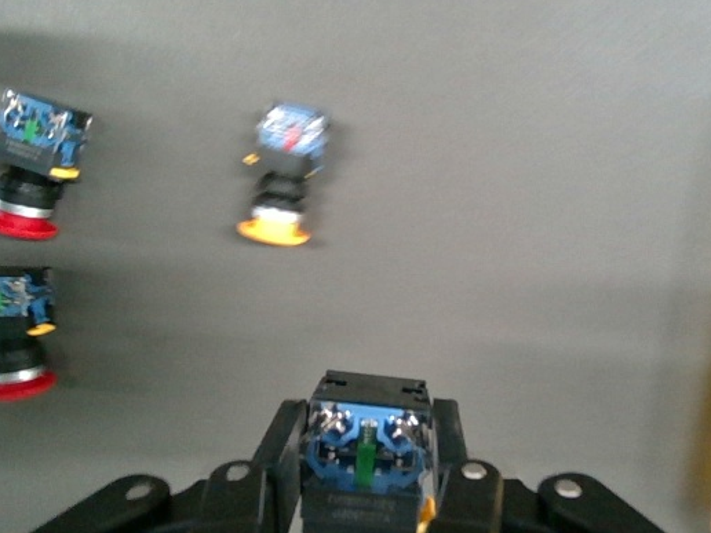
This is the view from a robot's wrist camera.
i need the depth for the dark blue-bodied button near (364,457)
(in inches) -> About 5.8 inches.
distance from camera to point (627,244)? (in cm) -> Point (627,244) sits about 33.3 centimeters away.
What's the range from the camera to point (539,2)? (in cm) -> I'd estimate 29.9 centimeters.
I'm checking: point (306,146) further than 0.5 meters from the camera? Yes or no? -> no
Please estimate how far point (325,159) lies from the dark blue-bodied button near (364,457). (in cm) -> Looks like 21.1 centimeters.
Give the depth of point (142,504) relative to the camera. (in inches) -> It's 4.4 inches away.
